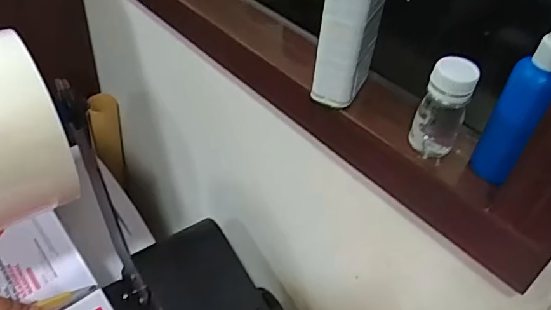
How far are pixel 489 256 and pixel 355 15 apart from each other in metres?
0.208

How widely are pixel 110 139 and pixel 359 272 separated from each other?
0.637m

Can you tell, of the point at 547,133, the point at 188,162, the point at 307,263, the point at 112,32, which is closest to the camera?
the point at 547,133

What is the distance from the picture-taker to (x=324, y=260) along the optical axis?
56.1cm

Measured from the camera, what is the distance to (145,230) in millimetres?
882

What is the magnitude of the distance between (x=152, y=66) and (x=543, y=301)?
1.990ft

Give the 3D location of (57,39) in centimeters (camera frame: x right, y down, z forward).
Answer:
(-39.5, -21.0, 84.1)

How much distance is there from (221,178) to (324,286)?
224mm

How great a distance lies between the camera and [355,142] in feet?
1.360

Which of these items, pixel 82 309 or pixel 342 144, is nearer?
pixel 342 144

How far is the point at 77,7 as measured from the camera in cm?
84.6

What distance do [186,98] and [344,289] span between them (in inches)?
13.82

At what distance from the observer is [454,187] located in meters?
0.349

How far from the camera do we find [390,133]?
396 millimetres

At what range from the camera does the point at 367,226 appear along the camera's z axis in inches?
18.15

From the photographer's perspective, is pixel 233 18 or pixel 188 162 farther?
pixel 188 162

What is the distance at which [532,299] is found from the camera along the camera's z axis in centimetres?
34.9

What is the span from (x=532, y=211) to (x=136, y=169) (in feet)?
2.842

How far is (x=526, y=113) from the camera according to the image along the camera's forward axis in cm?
31.4

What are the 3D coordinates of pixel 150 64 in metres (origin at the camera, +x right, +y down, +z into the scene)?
(-0.199, -0.144, 0.739)

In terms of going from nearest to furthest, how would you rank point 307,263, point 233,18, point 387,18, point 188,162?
point 387,18
point 233,18
point 307,263
point 188,162

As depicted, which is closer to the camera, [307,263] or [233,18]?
[233,18]

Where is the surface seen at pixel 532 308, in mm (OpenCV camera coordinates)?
(195, 116, 352)
